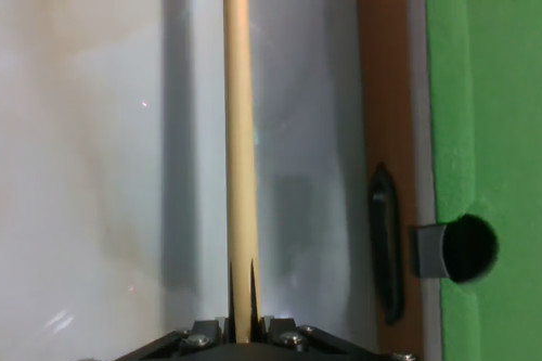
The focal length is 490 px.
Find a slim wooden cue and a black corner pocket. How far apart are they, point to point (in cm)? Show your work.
Slim wooden cue: at (243, 236), depth ≈ 17.0 cm
Black corner pocket: at (469, 242), depth ≈ 24.4 cm
Gap in the image plane ≈ 11.1 cm
Depth gap = 24.4 − 17.0 = 7.4 cm
Straight-line distance = √(gap in the image plane² + depth gap²) = √(11.1² + 7.4²) = 13.3 cm
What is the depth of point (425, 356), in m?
0.229
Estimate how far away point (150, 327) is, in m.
0.288
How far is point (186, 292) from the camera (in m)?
0.287
